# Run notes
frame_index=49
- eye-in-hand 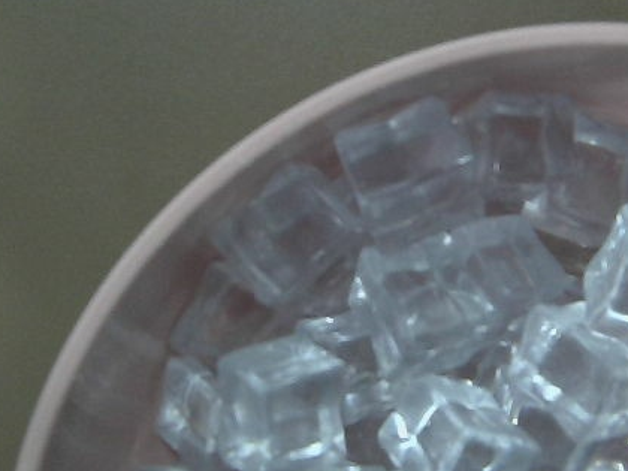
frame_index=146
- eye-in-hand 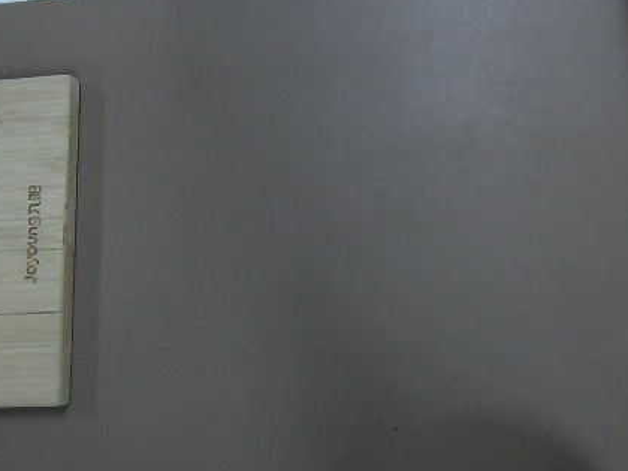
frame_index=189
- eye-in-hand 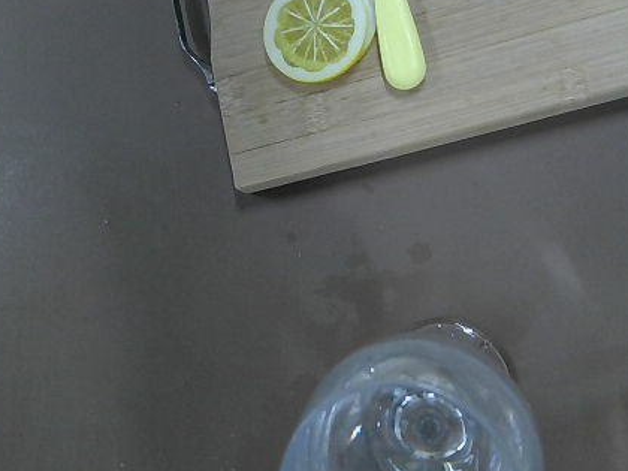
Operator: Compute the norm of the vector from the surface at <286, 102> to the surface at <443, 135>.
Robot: 8.8 cm.
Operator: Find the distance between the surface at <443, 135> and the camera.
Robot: 35.7 cm.
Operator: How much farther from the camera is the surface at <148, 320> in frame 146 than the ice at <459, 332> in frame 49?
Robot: 34.3 cm.
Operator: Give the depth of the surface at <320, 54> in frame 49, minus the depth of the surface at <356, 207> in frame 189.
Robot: -17.6 cm.
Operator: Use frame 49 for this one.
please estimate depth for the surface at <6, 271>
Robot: 21.2 cm.
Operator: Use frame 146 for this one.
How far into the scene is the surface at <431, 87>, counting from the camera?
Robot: 48.8 cm.
